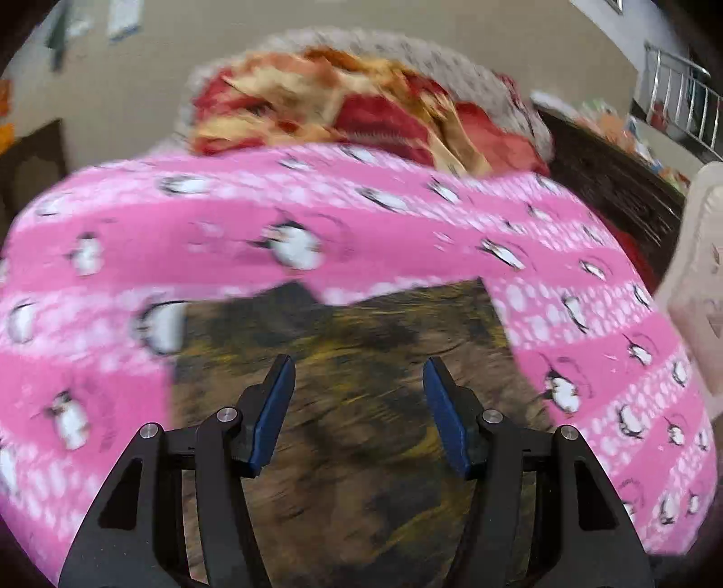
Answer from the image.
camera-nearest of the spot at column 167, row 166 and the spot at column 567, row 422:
spot at column 567, row 422
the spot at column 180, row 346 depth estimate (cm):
15.2
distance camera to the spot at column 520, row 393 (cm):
15.7
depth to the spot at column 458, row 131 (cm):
65.8
